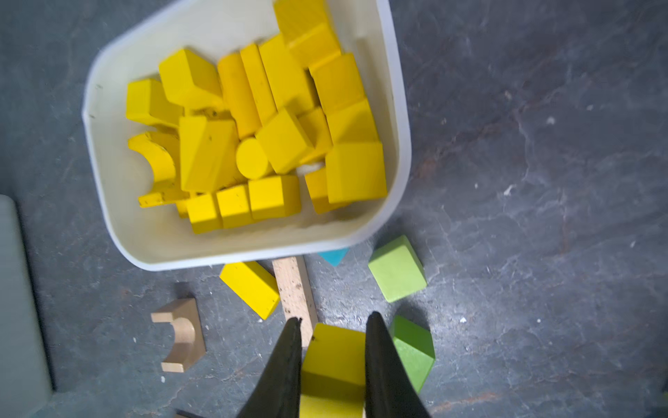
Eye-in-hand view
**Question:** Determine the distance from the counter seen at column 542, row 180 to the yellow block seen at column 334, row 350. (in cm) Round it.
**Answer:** 17 cm

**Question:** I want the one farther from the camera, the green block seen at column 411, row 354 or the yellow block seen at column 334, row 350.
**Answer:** The green block

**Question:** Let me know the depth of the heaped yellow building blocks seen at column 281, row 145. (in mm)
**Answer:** 172 mm

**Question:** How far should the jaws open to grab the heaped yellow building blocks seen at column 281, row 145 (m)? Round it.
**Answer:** 0.03 m

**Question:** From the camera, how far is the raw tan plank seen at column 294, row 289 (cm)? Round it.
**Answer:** 20 cm

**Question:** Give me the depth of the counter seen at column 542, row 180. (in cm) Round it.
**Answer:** 16 cm

